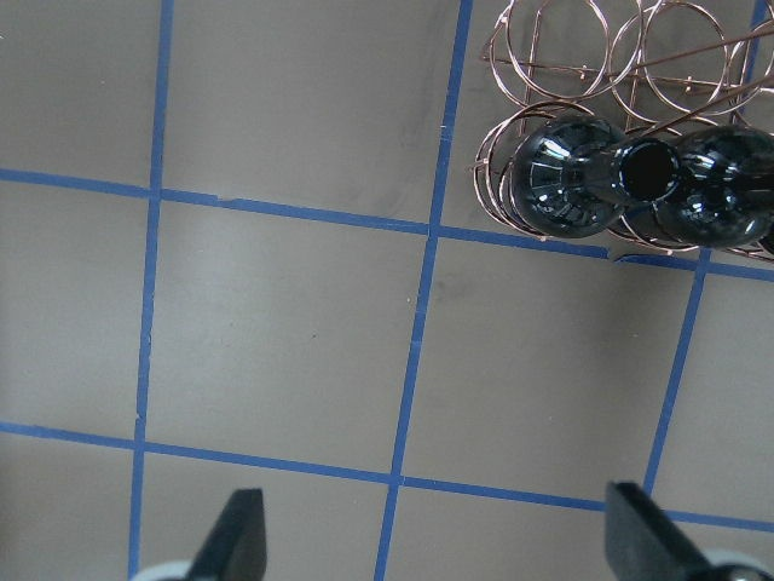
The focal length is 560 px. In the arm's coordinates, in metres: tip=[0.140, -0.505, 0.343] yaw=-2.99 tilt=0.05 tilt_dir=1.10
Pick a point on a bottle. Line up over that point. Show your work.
Bottle: at (578, 172)
Going straight down, the gripper lands at: (414, 305)
Offset right in the picture ≈ 0.082 m
Offset up in the picture ≈ 0.100 m
Picture right, in the arm's axes = (cos(yaw), sin(yaw)) = (cos(-2.99), sin(-2.99)) = (-0.989, -0.151)
Picture up, in the arm's axes = (-sin(yaw), cos(yaw)) = (0.151, -0.989)
Move = offset right × picture right + offset up × picture up = 0.082 × (-0.989, -0.151) + 0.100 × (0.151, -0.989) = (-0.066, -0.111) m
Target = tip + move = (0.140, -0.505) + (-0.066, -0.111) = (0.074, -0.616) m
Distance to move = √((-0.066)² + (-0.111)²) = 0.129 m
Lined up before moving (within 0.02 m)? 0.129 ≥ 0.02, so no
